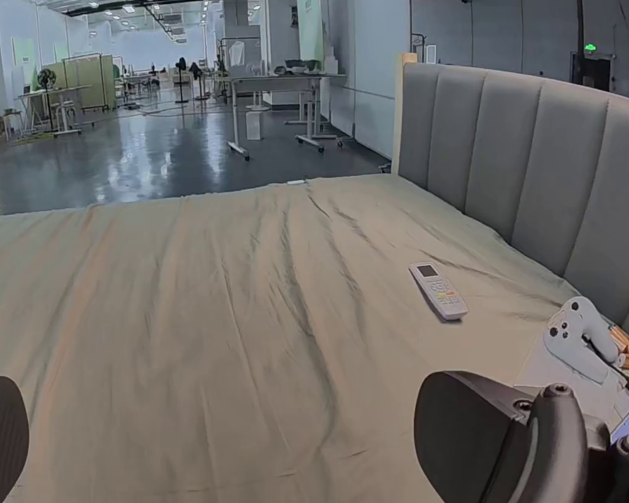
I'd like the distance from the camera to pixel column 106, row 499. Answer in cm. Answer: 23.8 centimetres
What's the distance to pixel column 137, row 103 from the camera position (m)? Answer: 5.549 metres
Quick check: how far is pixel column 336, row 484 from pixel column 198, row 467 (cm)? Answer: 13.5 centimetres
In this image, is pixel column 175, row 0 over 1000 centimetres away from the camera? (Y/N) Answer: N
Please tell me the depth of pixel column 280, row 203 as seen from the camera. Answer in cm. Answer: 87.7 centimetres
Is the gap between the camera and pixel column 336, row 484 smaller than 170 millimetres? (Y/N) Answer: N
